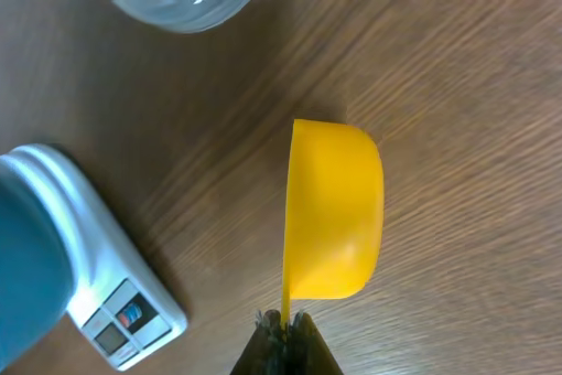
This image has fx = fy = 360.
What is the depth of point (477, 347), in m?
0.17
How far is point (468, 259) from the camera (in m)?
0.16
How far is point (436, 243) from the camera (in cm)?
16.4
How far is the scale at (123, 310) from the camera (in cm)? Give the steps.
Physical span ≈ 20.7 cm
Edge pixels: (9, 152), (153, 351)
Apparent span = √((153 − 9)² + (351 − 152)²) = 246 px
Depth = focal length × physical span ÷ apparent span = 360 × 20.7 ÷ 246 = 30.3 cm
